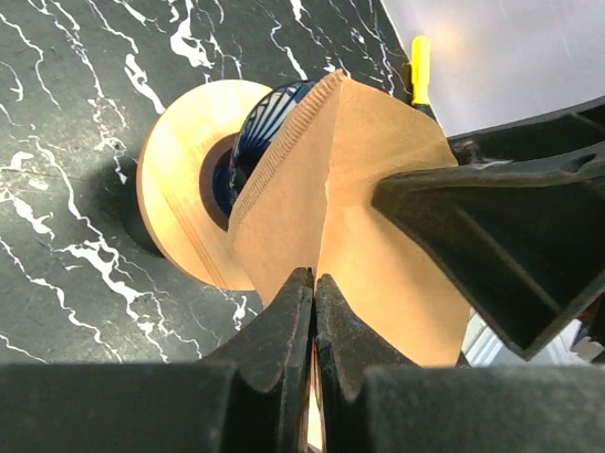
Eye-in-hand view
Let me know the depth of the point at (42, 49). In metres, please. 0.346
How far is the point at (573, 70) from where the picture was taken, in metres? 0.461
Can you tell if the point at (427, 166) is more than 0.4 m away from the camera? no
Between the point at (431, 77) and the point at (257, 238), which is further from where the shot was taken? point at (431, 77)
